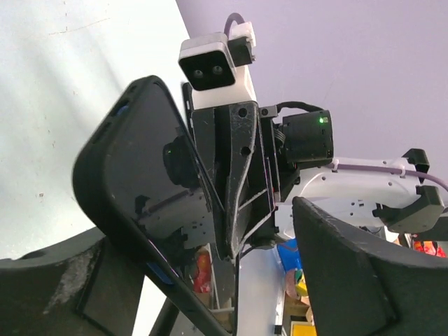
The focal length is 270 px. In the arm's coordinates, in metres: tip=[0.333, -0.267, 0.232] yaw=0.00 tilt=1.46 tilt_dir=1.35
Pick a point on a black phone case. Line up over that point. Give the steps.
Black phone case: pixel (94, 199)
Spot straight below the gripper: (202, 206)
Offset right in the picture ≈ -0.077 m
Offset up in the picture ≈ -0.022 m (measured in the arm's xy plane; from this camera angle, the point appears above the landing spot)
Picture right, in the arm's axes = (cos(yaw), sin(yaw)) = (cos(0.00), sin(0.00)) = (1.000, 0.000)
Picture up, in the arm's axes = (-sin(yaw), cos(yaw)) = (0.000, 1.000)
Move = offset right × picture right + offset up × picture up = -0.077 × (1.000, 0.000) + (-0.022) × (0.000, 1.000) = (-0.077, -0.022) m
Goal = tip + move = (0.333, -0.267) + (-0.077, -0.022) = (0.256, -0.289) m
Length of the move = √((-0.077)² + (-0.022)²) = 0.080 m
Lined up already (within 0.02 m)? 0.080 ≥ 0.02, so no
